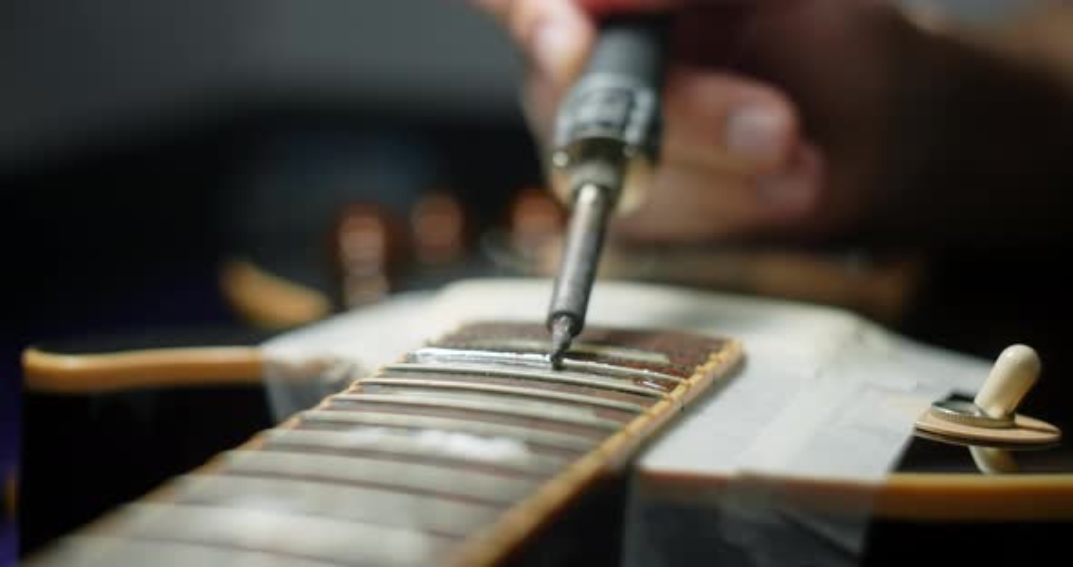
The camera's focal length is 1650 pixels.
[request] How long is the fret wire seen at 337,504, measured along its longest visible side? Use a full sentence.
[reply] The physical length of the fret wire seen at 337,504 comes to roughly 0.052 m.
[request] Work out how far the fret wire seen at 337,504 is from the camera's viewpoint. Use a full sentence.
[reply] The picture puts the fret wire seen at 337,504 at a depth of 0.270 m.
